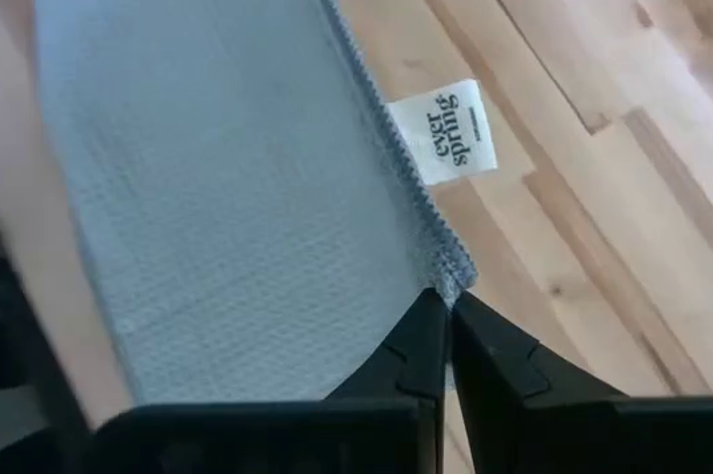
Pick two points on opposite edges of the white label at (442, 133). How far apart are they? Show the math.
True size ~ 6.3 cm
Edge pixels: (431, 91), (455, 178)
Apparent size = sqrt((455 - 431)**2 + (178 - 91)**2) = 90 px
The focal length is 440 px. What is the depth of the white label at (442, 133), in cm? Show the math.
Depth = focal length * true size / apparent size = 440 * 6.3 / 90 = 30.8 cm
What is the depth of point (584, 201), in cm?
28.5
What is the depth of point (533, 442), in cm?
5.7
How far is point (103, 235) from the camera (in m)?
0.272
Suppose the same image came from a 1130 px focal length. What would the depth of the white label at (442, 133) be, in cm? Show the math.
Depth = focal length * true size / apparent size = 1130 * 6.3 / 90 = 79.1 cm
